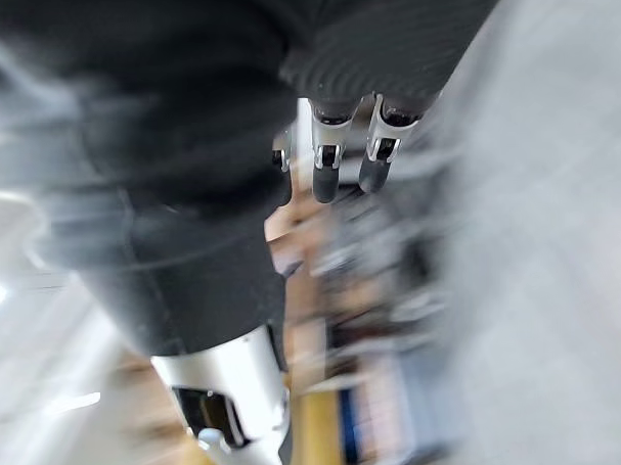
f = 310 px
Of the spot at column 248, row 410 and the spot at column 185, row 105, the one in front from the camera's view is the spot at column 185, row 105.
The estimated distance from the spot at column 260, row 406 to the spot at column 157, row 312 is 9 centimeters.
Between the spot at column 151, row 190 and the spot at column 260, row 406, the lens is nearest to the spot at column 151, row 190.
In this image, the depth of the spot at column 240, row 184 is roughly 8 centimeters.
